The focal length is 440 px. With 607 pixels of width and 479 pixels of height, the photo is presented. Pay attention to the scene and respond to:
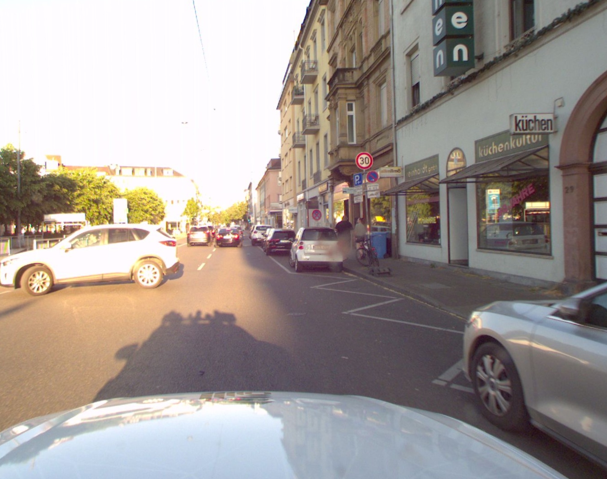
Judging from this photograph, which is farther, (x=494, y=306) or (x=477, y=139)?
(x=477, y=139)

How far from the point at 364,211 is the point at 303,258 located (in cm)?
811

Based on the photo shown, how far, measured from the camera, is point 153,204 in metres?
59.2

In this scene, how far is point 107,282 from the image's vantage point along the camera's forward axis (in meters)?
10.4

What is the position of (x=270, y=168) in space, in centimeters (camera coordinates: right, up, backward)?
(-632, 1234, -7642)

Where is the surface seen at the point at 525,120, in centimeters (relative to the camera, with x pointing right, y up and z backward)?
(424, 232, -945)

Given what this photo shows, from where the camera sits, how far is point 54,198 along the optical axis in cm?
3823

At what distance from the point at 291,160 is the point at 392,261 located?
1349 inches

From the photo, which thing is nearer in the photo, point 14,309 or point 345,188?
point 14,309

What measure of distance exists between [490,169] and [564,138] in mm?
1424

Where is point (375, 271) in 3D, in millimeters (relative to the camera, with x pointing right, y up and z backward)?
(1944, -910, -13326)

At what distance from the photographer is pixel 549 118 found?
9.57 m

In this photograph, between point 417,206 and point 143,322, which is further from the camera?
point 417,206

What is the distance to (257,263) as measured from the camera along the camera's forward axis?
1930 centimetres

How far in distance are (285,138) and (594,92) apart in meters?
47.1

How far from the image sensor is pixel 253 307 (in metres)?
8.49

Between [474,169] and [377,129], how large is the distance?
9.28m

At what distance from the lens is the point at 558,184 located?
32.0ft

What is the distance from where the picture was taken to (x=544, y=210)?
1010 cm

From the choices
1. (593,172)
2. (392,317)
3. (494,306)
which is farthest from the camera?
(593,172)

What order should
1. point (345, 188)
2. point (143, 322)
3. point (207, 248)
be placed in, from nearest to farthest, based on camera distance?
point (143, 322) → point (345, 188) → point (207, 248)

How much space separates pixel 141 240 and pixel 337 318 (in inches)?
227

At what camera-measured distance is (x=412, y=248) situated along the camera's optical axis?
16.8m
